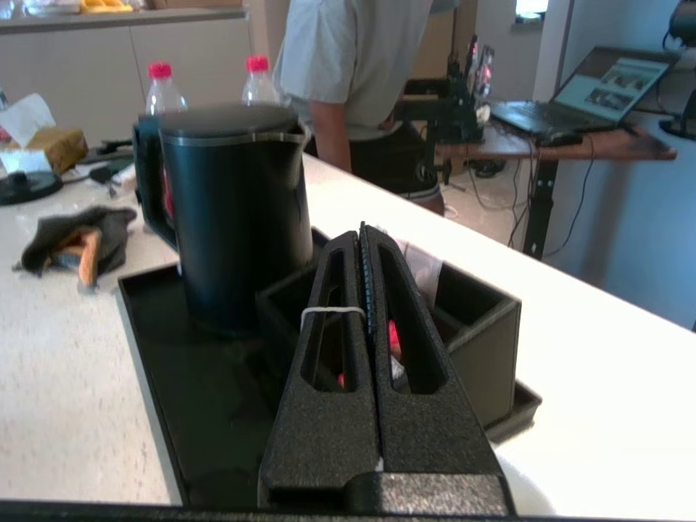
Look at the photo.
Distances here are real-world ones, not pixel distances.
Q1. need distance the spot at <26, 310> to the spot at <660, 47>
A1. 1.539 m.

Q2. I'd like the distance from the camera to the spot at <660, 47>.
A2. 1.267 m.

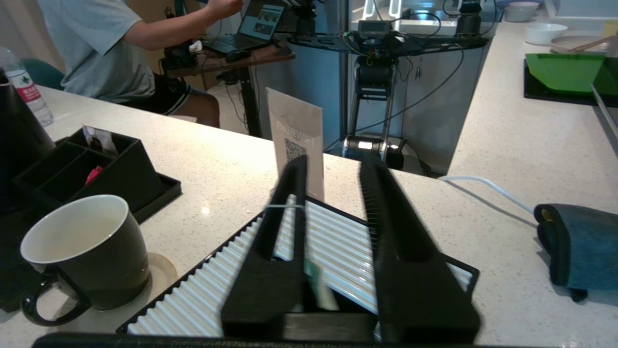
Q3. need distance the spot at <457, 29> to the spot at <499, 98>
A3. 0.588 m.

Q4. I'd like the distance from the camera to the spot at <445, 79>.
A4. 1.290 m.

